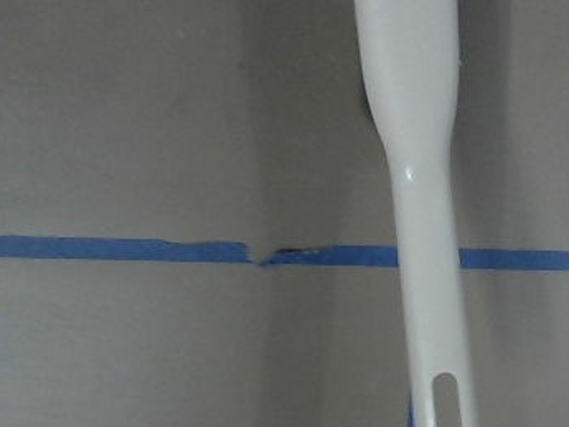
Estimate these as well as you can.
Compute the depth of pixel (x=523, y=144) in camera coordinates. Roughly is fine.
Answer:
35 cm
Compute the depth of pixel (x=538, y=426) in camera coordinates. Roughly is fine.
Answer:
37 cm
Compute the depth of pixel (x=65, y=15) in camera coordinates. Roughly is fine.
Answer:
34 cm
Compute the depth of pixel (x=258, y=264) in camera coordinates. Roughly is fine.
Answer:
36 cm
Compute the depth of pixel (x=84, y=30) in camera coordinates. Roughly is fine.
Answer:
34 cm
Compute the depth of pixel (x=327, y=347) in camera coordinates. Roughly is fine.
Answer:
36 cm
